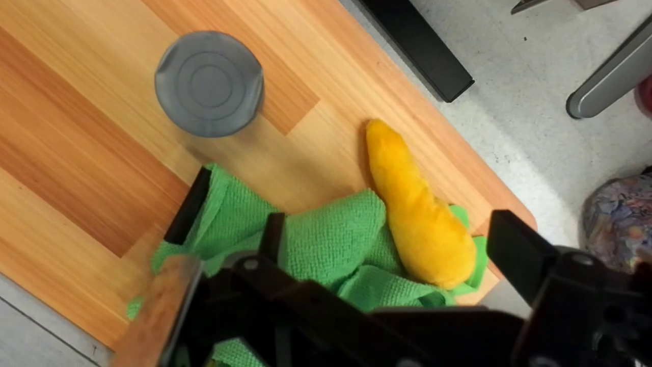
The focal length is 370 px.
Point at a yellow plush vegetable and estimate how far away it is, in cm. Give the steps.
Location: (435, 246)
Endpoints: (367, 145), (459, 283)
Apparent span = sqrt((459 - 367)^2 + (283 - 145)^2) = 166 px
Real span: about 10.3 cm
Distance from the camera = focal length * real span / apparent span = 370 * 10.3 / 166 = 23.0 cm
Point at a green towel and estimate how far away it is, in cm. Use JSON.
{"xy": [340, 251], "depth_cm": 22.8}
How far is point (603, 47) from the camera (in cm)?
89.6
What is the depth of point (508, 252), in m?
0.146
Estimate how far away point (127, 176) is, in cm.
22.3
